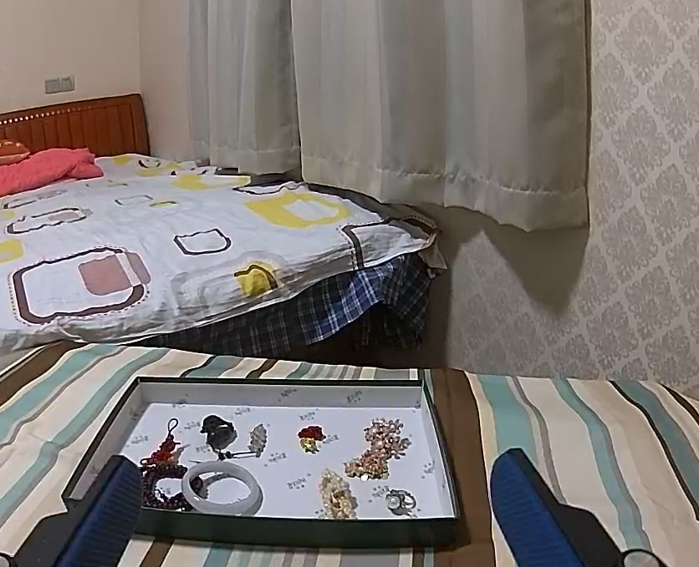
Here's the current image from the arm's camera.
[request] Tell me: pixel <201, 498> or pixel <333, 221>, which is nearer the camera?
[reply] pixel <201, 498>
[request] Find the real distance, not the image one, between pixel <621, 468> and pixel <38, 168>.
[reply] roughly 237.9 centimeters
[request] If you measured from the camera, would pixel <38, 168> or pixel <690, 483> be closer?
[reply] pixel <690, 483>
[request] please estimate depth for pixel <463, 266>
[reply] roughly 117.6 centimeters
